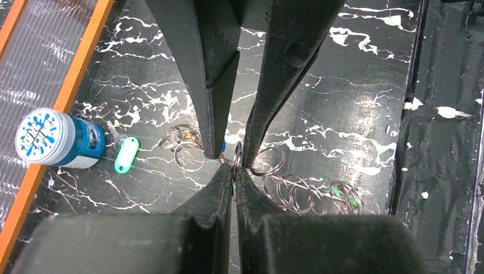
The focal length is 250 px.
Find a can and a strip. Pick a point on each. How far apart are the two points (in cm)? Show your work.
Can: at (59, 140), depth ≈ 26.7 cm
Strip: at (17, 215), depth ≈ 31.2 cm
Offset across the image ≈ 13.0 cm
Depth offset = 31.2 - 26.7 = 4.5 cm
Distance = √(offset across the image² + depth offset²) = √(13.0² + 4.5²) = 13.8 cm
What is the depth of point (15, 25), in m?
0.40
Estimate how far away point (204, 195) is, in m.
0.09
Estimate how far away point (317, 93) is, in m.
0.29
